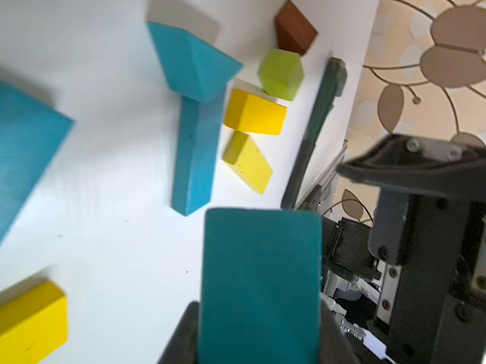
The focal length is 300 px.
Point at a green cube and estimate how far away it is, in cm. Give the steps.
Position in the image: (280, 72)
Edge pixels: (272, 94), (290, 52)
Size in pixels = √((290 − 272)² + (94 − 52)²) = 46 px
Actual size ≈ 3.9 cm
Depth = focal length × actual size ÷ size in pixels = 300 × 3.9 ÷ 46 = 25.4 cm
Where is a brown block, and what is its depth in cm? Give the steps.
Position in the image: (296, 32)
Edge pixels: (275, 17), (311, 43)
Size in pixels = √((311 − 275)² + (43 − 17)²) = 44 px
Actual size ≈ 4.0 cm
Depth = focal length × actual size ÷ size in pixels = 300 × 4.0 ÷ 44 = 27.3 cm
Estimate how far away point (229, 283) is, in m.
0.074
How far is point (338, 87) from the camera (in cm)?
44.4
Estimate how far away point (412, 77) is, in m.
0.673
